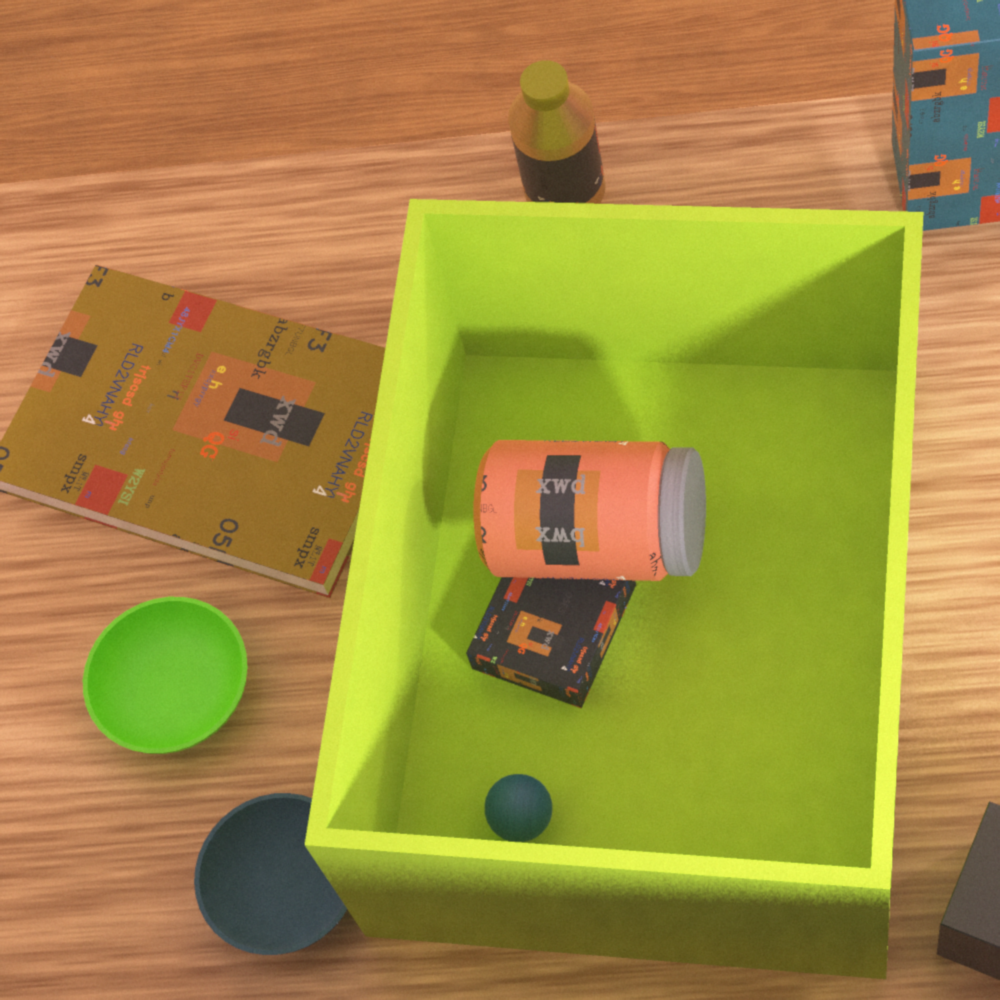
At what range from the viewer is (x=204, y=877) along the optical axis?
53.66 inches

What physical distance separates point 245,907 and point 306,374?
35.1 cm

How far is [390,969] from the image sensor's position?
1348 mm

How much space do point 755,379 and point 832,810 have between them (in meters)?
0.29

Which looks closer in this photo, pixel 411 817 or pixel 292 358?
pixel 411 817

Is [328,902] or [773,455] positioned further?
[773,455]

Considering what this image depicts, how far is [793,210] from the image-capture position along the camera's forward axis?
1.34 meters

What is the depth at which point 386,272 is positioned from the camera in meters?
1.56

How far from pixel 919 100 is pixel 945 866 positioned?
45.3 centimetres

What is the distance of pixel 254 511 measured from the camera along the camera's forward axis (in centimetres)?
147.2

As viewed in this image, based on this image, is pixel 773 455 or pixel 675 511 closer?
pixel 675 511

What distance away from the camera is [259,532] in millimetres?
1464

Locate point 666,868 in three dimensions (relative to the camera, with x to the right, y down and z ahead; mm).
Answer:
(84, 186, 1177)

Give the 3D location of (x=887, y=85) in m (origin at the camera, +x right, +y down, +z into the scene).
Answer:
(0.424, -0.453, 2.546)

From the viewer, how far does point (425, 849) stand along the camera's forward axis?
47.19 inches

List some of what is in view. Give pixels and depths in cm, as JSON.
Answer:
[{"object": "ball", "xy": [518, 808], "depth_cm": 133.8}, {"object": "jar", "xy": [590, 509], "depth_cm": 133.0}]

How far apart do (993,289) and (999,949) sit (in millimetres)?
453

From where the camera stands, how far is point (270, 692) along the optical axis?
4.716 feet
